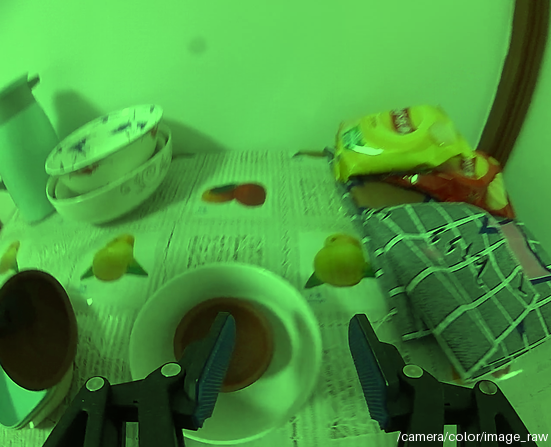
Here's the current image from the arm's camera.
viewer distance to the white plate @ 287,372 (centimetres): 15.0
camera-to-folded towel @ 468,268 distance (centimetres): 21.4
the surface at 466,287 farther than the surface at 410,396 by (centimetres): 13.8
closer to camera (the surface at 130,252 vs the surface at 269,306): surface at 269,306
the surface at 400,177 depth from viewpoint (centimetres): 33.2
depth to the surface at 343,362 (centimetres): 18.6
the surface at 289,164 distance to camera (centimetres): 39.3
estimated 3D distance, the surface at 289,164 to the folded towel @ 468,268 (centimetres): 28.1
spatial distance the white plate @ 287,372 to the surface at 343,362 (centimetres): 6.1
